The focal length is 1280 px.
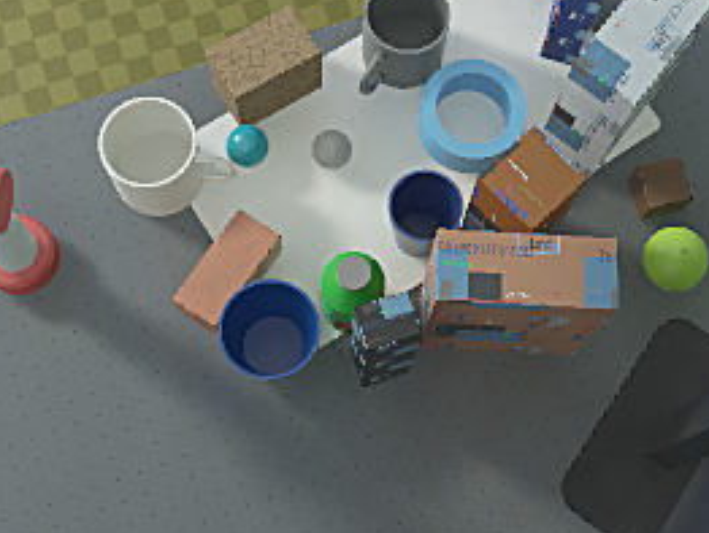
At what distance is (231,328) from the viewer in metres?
1.19

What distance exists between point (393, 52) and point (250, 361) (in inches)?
12.84

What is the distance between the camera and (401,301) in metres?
1.06

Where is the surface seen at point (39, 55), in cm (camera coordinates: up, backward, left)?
(32.8, -200.1, 48.7)

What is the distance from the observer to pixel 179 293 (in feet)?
3.94

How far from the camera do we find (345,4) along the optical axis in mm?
2032

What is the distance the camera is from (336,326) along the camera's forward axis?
123.2 cm

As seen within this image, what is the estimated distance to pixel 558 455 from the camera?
4.023 ft

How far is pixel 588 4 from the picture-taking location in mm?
1184

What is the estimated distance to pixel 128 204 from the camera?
127.2 centimetres

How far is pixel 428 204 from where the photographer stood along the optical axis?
1254mm

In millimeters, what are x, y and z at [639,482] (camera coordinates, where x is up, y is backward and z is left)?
(-204, -1211, -270)

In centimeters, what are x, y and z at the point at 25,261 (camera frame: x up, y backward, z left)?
(0.6, -121.1, 30.3)
